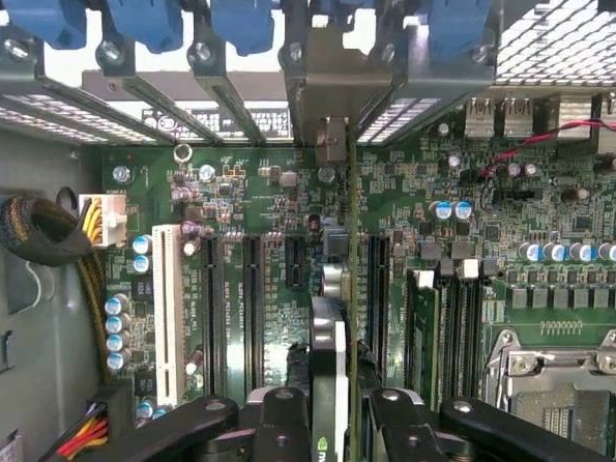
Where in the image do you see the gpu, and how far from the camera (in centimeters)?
[331,346], 12.8 centimeters

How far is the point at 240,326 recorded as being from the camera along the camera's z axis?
20.4cm

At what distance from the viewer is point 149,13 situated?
3.01 inches

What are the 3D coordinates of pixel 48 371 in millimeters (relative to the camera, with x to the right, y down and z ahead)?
(-109, 59, 169)

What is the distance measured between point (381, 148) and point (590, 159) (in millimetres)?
105

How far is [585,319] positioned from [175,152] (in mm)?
222

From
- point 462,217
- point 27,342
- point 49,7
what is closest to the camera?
point 49,7

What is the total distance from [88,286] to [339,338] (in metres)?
0.131

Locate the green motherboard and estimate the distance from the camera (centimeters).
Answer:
(497,220), 20.2 centimeters

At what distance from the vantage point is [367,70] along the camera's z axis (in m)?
0.093

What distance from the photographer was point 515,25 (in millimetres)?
108

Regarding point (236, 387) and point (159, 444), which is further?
point (236, 387)

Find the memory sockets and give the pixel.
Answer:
(448, 325)

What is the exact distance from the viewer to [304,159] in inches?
7.85

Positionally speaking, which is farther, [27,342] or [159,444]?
[27,342]

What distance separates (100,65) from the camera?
0.090m

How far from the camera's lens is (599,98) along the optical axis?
0.561 ft

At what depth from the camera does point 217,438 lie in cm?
9.0

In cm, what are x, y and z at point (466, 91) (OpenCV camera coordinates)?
(3.8, -3.3, 9.7)

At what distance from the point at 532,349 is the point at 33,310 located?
0.231 meters
